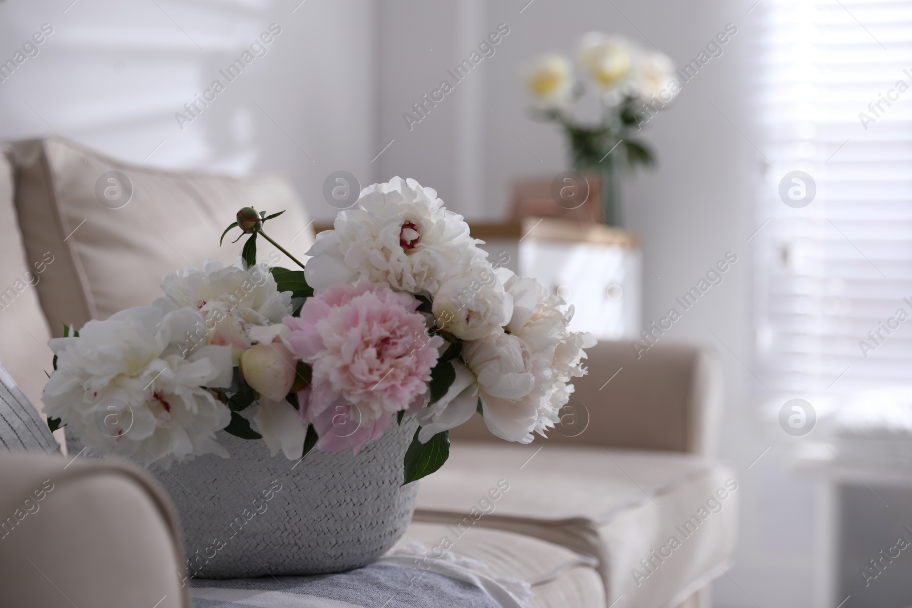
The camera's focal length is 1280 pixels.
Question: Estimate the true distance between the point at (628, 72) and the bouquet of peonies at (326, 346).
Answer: 6.9 ft

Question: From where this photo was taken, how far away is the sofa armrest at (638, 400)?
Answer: 7.1 ft

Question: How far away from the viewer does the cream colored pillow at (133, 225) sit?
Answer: 5.4 ft

